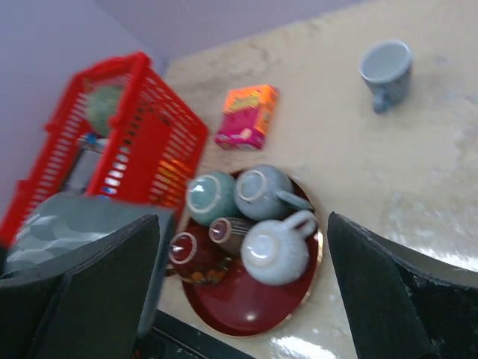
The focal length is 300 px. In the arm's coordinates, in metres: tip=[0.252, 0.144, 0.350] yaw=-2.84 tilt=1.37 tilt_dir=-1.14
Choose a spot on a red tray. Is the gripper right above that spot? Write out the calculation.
Red tray: at (241, 307)
Going straight down, the gripper lands at: (381, 287)
Offset right in the image ≈ -0.231 m
Offset up in the image ≈ -0.017 m
Image right, in the arm's axes = (cos(yaw), sin(yaw)) = (cos(-2.84), sin(-2.84)) = (-0.955, -0.297)
Image up, in the arm's axes = (-sin(yaw), cos(yaw)) = (0.297, -0.955)
Move = offset right × image right + offset up × image up = -0.231 × (-0.955, -0.297) + (-0.017) × (0.297, -0.955) = (0.216, 0.085) m
Target = tip + move = (0.252, 0.144) + (0.216, 0.085) = (0.468, 0.229) m
Length of the move = √(0.216² + 0.085²) = 0.232 m
Lined up (within 0.02 m)? 0.232 ≥ 0.02, so no
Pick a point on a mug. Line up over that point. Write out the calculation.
Mug: at (385, 65)
Going straight down, the gripper lands at: (381, 287)
Offset right in the image ≈ 0.081 m
Offset up in the image ≈ 0.308 m
Image right, in the arm's axes = (cos(yaw), sin(yaw)) = (cos(-2.84), sin(-2.84)) = (-0.955, -0.297)
Image up, in the arm's axes = (-sin(yaw), cos(yaw)) = (0.297, -0.955)
Move = offset right × image right + offset up × image up = 0.081 × (-0.955, -0.297) + 0.308 × (0.297, -0.955) = (0.014, -0.318) m
Target = tip + move = (0.252, 0.144) + (0.014, -0.318) = (0.266, -0.174) m
Length of the move = √(0.014² + (-0.318)²) = 0.318 m
Lined up before moving (within 0.02 m)? 0.318 ≥ 0.02, so no
